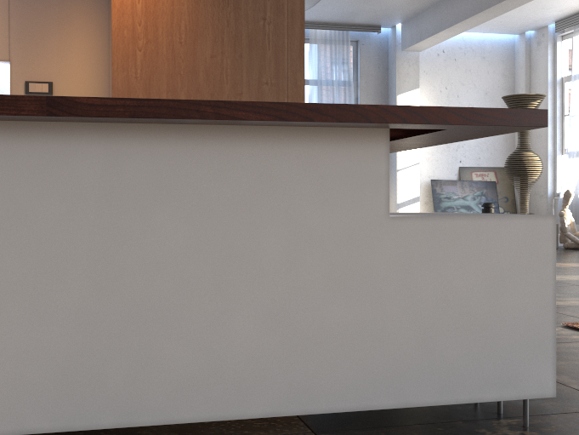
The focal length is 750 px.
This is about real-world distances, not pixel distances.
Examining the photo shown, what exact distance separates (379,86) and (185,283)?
502 inches

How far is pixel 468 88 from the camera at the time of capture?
14.8 metres

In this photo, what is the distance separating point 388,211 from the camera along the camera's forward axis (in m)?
2.16

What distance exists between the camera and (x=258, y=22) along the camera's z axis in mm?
4197

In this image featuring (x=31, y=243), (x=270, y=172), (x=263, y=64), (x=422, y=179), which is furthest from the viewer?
(x=422, y=179)

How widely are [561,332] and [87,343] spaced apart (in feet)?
9.61

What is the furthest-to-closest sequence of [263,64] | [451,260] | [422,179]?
[422,179] > [263,64] > [451,260]

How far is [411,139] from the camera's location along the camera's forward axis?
2536mm

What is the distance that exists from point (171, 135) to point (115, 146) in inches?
5.9

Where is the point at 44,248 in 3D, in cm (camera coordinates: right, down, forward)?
(-63, 8, 192)

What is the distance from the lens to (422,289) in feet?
7.20

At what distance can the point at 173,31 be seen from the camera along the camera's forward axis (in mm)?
4074

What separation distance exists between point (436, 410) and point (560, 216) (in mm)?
9400

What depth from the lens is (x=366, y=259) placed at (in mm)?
2148

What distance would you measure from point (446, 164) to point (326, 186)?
42.5 feet

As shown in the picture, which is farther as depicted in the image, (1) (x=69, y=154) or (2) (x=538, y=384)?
(2) (x=538, y=384)

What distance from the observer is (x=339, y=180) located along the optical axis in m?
2.12

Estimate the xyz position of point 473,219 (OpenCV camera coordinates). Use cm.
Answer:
(54, 0, 223)

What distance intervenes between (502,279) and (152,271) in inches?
40.6

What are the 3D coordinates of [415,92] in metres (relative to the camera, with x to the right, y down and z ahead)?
(2.34, -2.33, 14.10)

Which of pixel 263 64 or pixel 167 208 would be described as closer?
pixel 167 208

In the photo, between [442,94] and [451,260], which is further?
[442,94]

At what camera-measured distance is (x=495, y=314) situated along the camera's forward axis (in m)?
2.26
